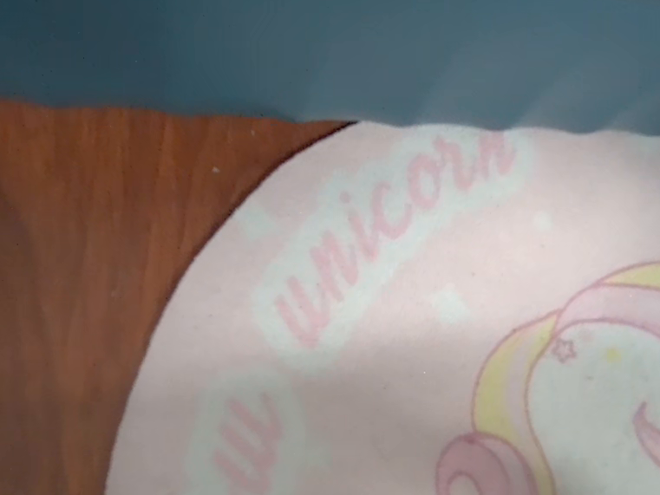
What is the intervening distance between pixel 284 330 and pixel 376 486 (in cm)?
3.4

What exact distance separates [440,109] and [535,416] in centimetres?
6.7

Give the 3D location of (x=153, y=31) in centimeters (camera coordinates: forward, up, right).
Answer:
(10.2, 3.2, -2.8)

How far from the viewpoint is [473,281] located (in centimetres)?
12.8

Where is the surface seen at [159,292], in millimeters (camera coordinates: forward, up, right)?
(117, -9, -32)

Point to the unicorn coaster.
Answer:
(483, 439)

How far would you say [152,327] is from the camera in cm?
11.5

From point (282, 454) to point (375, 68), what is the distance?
71 millimetres

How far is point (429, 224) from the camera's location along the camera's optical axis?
5.12 inches

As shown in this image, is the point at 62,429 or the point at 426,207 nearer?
the point at 62,429

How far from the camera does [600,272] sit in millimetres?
133

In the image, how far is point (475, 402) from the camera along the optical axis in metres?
0.119

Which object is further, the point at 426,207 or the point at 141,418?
the point at 426,207

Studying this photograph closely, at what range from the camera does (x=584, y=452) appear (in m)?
0.120

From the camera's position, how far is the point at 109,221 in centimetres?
12.0

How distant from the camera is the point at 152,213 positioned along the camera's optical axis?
0.122 metres

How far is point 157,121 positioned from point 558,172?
0.092m
